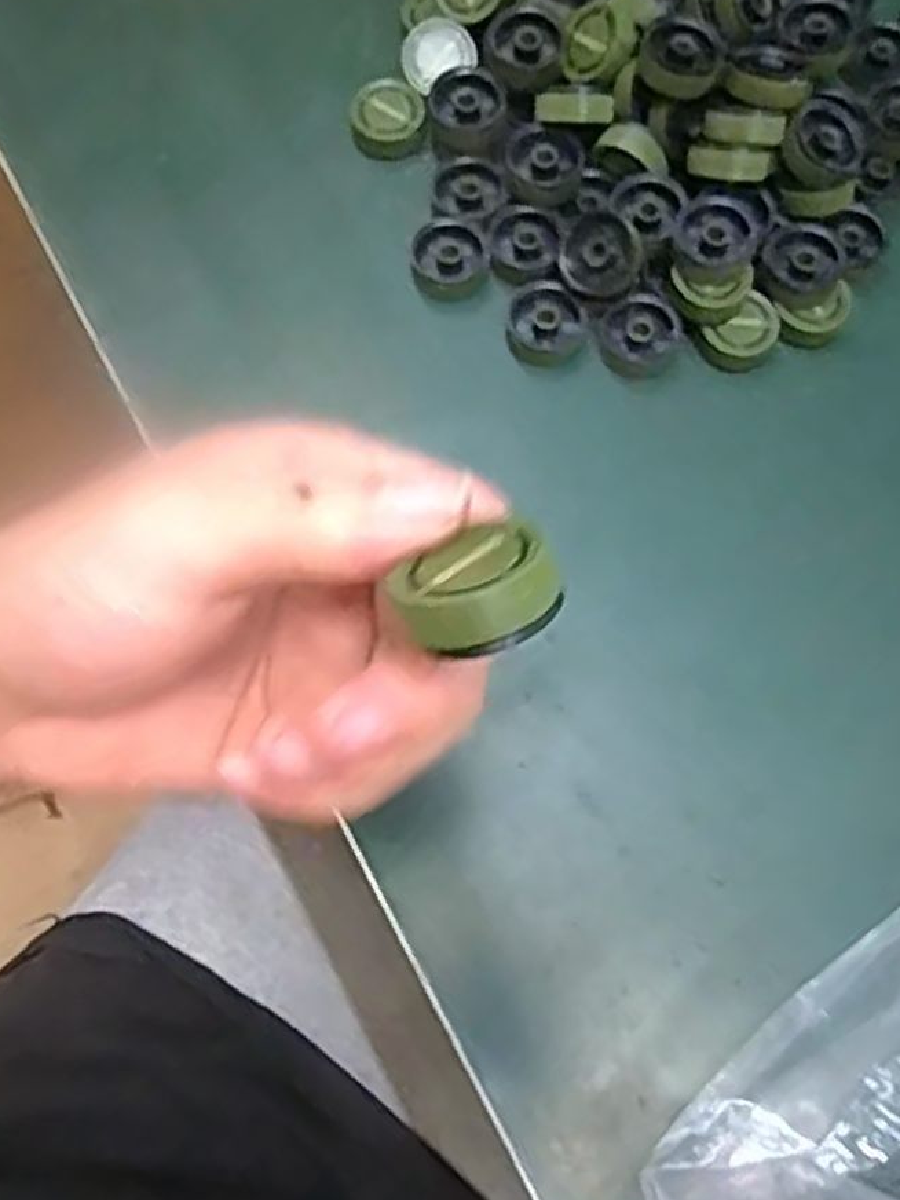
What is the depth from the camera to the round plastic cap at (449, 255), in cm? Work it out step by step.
Edges: (449, 218), (449, 302)
Physical span parallel to the image plane ≈ 2.8 cm
Span in the image = 302 − 218 = 84 px
Focal length ≈ 1060 px
Depth = focal length × physical span ÷ span in the image = 1060 × 2.8 ÷ 84 = 35.3 cm
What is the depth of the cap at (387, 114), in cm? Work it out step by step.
Edges: (388, 77), (388, 160)
Physical span parallel to the image plane ≈ 2.9 cm
Span in the image = 160 − 77 = 83 px
Depth = focal length × physical span ÷ span in the image = 1060 × 2.9 ÷ 83 = 37.0 cm
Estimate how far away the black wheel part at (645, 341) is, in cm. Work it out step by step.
Edges: (596, 335), (684, 335)
Physical span parallel to the image plane ≈ 2.9 cm
Span in the image = 684 − 596 = 88 px
Depth = focal length × physical span ÷ span in the image = 1060 × 2.9 ÷ 88 = 34.9 cm
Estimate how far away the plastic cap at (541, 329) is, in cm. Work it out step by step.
Edges: (545, 280), (545, 367)
Physical span parallel to the image plane ≈ 2.9 cm
Span in the image = 367 − 280 = 87 px
Depth = focal length × physical span ÷ span in the image = 1060 × 2.9 ÷ 87 = 35.3 cm
